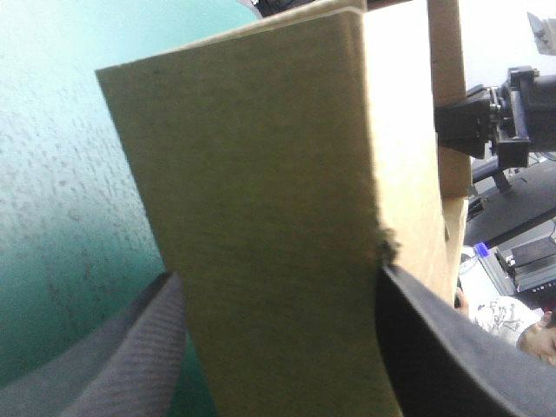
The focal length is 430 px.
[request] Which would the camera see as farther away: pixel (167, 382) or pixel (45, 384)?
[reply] pixel (167, 382)
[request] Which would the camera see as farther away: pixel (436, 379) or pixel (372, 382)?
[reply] pixel (372, 382)
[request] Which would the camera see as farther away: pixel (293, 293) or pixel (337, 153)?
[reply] pixel (293, 293)
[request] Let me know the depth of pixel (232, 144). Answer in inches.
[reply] 4.5 inches
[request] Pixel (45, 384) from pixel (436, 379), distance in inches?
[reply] 2.7 inches
